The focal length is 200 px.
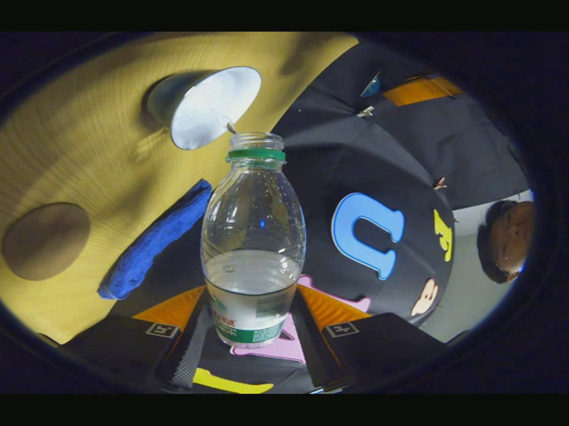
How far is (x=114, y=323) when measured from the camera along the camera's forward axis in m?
0.046

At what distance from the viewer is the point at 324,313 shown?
3.69 inches

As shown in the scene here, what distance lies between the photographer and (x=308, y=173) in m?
0.514

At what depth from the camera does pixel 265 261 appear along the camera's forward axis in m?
0.091

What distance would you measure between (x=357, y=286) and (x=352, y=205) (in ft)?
0.952

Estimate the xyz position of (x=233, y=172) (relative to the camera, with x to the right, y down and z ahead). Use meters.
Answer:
(-0.027, -0.025, 0.097)

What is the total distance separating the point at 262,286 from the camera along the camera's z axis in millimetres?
92

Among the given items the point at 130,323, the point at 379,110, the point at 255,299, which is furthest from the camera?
the point at 379,110

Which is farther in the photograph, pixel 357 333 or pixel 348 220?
pixel 348 220

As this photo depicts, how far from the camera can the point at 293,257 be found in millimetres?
98

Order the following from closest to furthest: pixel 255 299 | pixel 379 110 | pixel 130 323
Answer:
1. pixel 130 323
2. pixel 255 299
3. pixel 379 110

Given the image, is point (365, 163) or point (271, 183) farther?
point (365, 163)

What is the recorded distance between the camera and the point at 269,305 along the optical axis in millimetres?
96

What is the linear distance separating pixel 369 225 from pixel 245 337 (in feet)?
1.738

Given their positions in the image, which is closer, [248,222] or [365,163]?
[248,222]

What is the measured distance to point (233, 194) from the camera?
9.2 cm

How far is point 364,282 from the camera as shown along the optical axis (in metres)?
0.540

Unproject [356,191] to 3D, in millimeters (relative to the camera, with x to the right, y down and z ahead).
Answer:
(217, -72, 532)

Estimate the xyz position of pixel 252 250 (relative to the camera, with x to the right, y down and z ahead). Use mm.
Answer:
(-15, 21, 90)

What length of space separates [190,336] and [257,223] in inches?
2.90

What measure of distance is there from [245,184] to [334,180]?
0.469 meters

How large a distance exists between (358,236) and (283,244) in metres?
0.504

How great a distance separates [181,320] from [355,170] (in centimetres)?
57.0
